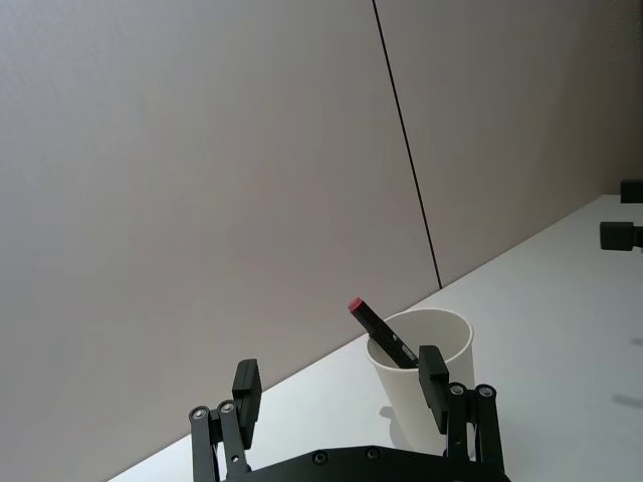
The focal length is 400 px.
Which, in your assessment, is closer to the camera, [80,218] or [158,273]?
[80,218]

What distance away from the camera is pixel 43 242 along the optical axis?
0.37 meters

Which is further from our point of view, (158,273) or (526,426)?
(158,273)

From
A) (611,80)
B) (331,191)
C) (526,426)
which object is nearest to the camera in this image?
(526,426)

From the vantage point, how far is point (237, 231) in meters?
0.46

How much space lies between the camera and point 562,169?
69.6 cm

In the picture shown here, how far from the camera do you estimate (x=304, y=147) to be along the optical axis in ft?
1.58

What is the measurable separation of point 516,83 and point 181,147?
51.7 centimetres

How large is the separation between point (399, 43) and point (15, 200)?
468 millimetres

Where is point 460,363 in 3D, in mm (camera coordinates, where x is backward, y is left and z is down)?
(-289, -100, 94)

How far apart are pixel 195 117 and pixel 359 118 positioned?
0.20m

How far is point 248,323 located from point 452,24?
488mm

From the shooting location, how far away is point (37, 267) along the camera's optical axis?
37.3 cm

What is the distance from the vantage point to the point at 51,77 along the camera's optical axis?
14.10 inches

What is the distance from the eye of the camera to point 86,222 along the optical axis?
1.270ft

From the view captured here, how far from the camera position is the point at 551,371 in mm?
400

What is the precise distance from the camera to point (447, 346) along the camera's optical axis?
0.35 metres

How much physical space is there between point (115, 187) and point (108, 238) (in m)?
0.05

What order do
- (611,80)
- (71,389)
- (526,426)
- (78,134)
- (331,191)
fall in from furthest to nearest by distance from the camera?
(611,80), (331,191), (71,389), (78,134), (526,426)

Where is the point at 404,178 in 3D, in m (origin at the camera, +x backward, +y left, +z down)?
(-0.554, -0.113, -0.079)

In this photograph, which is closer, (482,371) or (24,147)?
(24,147)

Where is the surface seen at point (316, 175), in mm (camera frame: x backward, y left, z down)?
(-493, 8, -74)

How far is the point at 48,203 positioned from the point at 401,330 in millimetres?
351
